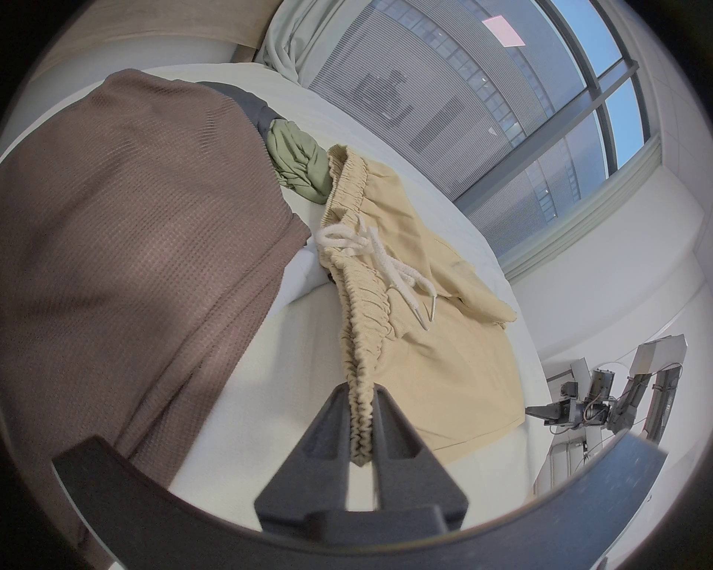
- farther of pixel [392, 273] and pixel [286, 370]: pixel [392, 273]
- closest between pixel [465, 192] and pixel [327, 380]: pixel [327, 380]
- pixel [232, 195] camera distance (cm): 10.8
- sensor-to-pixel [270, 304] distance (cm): 11.4
